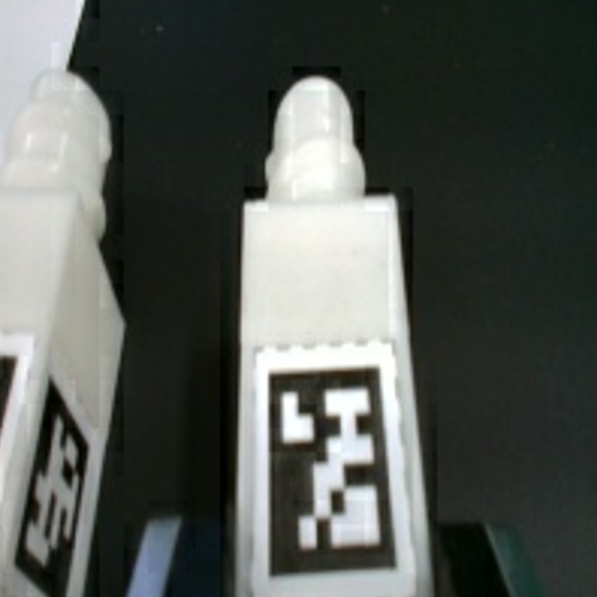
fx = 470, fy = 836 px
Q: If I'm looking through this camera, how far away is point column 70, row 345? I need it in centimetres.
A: 8.8 centimetres
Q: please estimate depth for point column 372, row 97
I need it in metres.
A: 0.144 metres
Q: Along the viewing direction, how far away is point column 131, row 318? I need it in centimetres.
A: 11.8 centimetres
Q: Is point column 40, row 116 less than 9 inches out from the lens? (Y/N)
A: Y
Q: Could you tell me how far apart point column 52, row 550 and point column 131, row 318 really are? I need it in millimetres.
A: 42 millimetres
